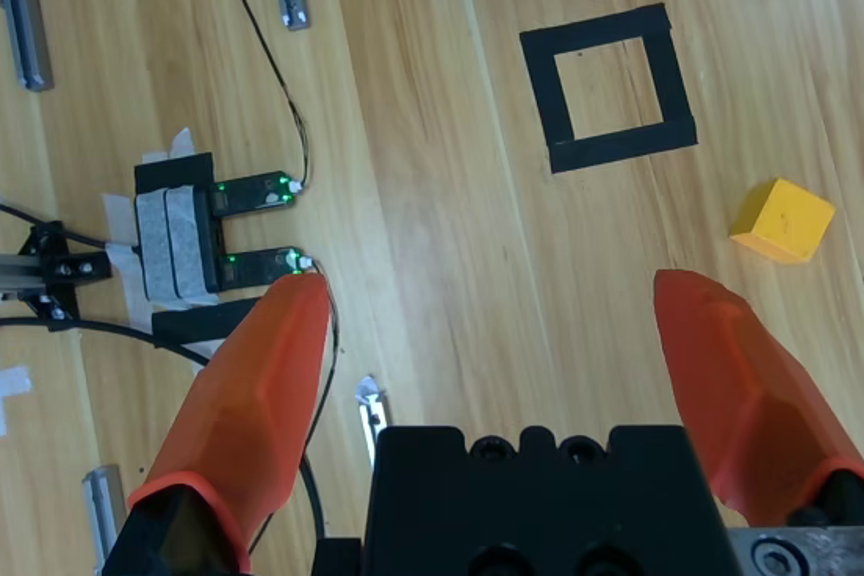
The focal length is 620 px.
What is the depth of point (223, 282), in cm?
40.9
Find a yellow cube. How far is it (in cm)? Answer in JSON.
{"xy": [783, 223], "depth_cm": 37.6}
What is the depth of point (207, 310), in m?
0.417
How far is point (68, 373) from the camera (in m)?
0.421
